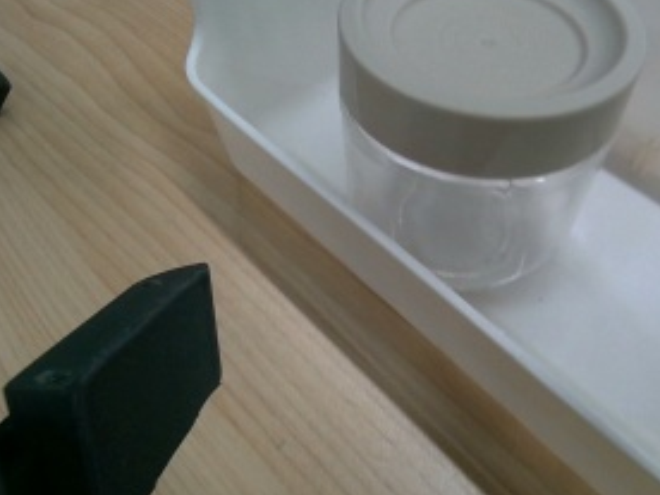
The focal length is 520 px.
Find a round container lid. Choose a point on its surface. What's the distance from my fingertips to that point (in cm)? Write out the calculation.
Where the fingertips would meet: pixel (446, 285), depth ~ 11.2 cm
Round container lid: pixel (493, 56), depth ~ 13.4 cm
Ahead = object depth - fingertip depth = 13.4 - 11.2 = 2.2 cm
Right of the fingertips ~ 1.4 cm
Down from the fingertips ~ -5.8 cm
Total distance = sqrt(ahead**2 + right**2 + down**2) = sqrt(2.2**2 + 1.4**2 + (-5.8)**2) = 6.4 cm
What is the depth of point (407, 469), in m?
0.156
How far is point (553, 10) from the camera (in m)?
0.145
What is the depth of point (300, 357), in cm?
17.5
